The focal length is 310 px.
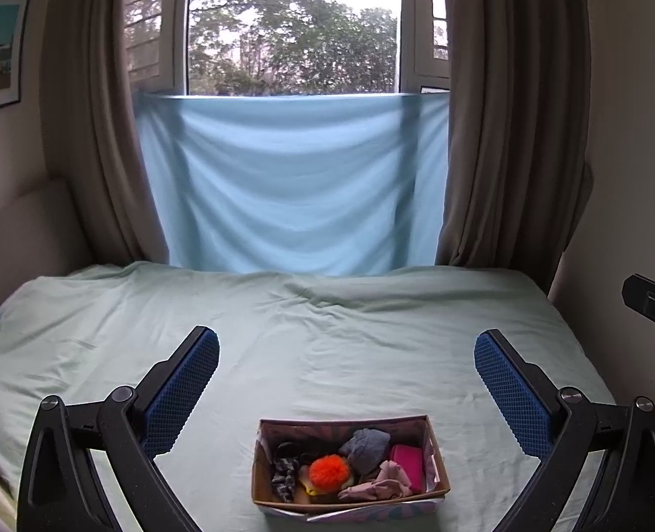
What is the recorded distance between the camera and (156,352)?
2.548ft

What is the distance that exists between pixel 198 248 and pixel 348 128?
2.478ft

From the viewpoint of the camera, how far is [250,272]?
1.157 m

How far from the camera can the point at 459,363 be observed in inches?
28.47

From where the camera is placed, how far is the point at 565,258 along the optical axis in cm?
95.4

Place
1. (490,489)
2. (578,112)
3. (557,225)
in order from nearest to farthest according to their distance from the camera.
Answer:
(490,489)
(578,112)
(557,225)

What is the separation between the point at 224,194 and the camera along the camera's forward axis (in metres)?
1.086

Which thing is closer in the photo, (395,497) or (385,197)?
(395,497)

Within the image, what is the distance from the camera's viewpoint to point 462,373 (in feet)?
2.274

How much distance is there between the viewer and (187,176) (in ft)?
3.447

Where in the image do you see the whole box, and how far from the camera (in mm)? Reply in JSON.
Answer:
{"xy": [348, 498], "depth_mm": 415}

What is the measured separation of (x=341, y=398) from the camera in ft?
2.188

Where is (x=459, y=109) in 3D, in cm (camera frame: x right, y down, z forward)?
(38.3, -45.7, 75.1)

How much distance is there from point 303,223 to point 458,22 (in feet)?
2.856

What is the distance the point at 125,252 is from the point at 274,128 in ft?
2.900

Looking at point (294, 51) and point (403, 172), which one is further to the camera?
point (403, 172)

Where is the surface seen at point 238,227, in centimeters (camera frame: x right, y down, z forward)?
(-34.6, -14.6, 114.5)

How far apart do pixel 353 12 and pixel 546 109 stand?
0.734 meters
